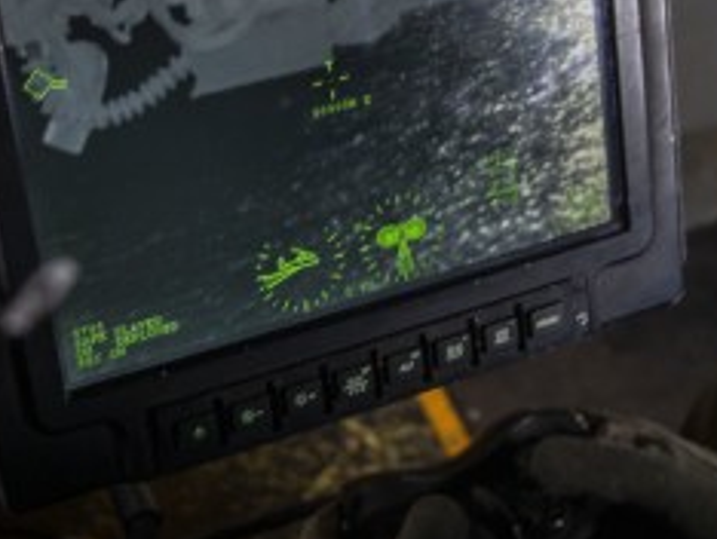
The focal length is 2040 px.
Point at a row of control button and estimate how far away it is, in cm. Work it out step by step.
Position in the image: (363, 378)
Endpoints: (166, 442), (565, 313)
Size in the image = sqrt((565 - 166)**2 + (442 - 313)**2) = 419 px
Actual size ~ 16.9 cm
Depth = focal length * actual size / size in the image = 2040 * 16.9 / 419 = 82.3 cm
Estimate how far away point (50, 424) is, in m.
0.78
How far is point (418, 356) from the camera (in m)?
0.83
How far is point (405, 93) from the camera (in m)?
0.82
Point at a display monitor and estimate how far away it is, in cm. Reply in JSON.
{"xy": [271, 90], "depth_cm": 80.2}
